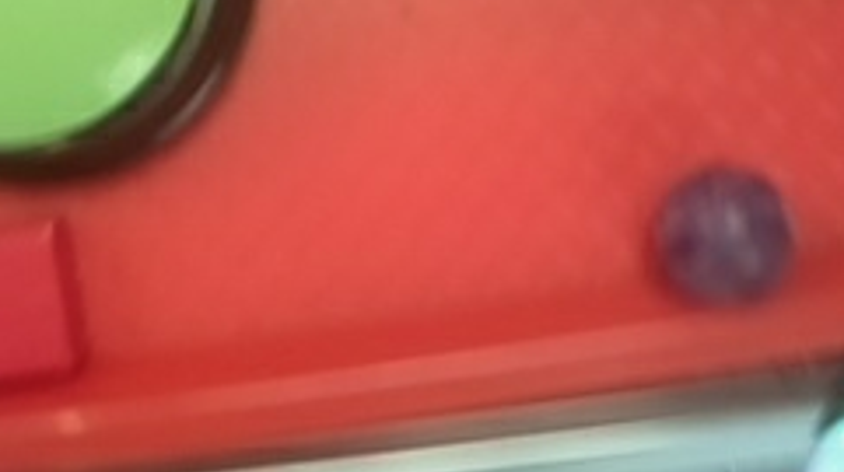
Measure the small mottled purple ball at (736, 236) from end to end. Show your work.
Physical size ≈ 2.6 cm
Edge pixels: (656, 236), (793, 236)
Apparent size = 793 − 656 = 137 px
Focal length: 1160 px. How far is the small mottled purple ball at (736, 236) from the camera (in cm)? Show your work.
Depth = focal length × physical size ÷ apparent size = 1160 × 2.6 ÷ 137 = 22.0 cm
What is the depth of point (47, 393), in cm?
22.5
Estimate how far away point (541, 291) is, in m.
0.237
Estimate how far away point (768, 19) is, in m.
0.242
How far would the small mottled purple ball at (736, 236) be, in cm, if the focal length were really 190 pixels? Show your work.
Depth = focal length × physical size ÷ apparent size = 190 × 2.6 ÷ 137 = 3.6 cm
